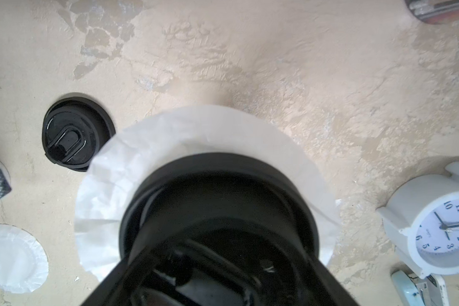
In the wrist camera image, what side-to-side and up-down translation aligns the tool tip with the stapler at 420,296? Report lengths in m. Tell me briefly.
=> I'd say 0.263 m right and 0.208 m down.
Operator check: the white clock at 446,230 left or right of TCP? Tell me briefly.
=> Should be right.
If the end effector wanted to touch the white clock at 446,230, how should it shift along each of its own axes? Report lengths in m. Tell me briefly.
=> Go 0.273 m right, 0.117 m down and 0.122 m forward.
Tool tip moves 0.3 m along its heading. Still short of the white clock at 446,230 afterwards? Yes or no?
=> No.
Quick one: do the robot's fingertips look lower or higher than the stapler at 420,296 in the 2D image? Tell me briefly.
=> The robot's fingertips are higher in the 2D image.
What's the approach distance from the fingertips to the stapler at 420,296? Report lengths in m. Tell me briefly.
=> 0.103 m from the fingertips.
